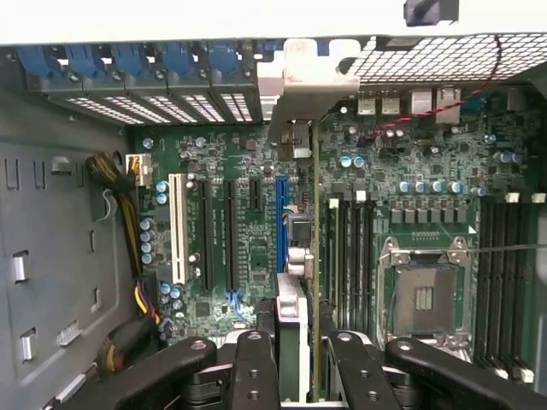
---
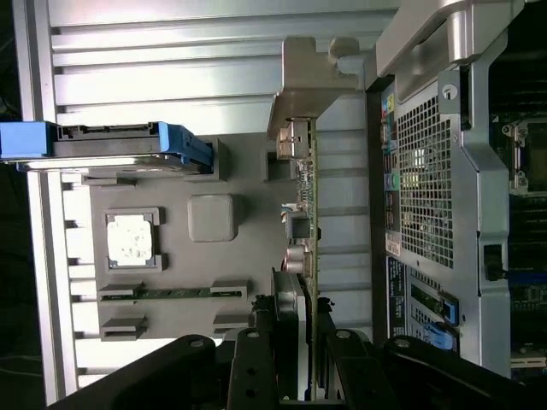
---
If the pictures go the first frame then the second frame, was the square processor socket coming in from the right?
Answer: yes
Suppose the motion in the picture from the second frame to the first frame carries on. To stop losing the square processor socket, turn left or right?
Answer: right
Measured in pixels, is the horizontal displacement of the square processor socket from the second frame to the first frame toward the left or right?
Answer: right
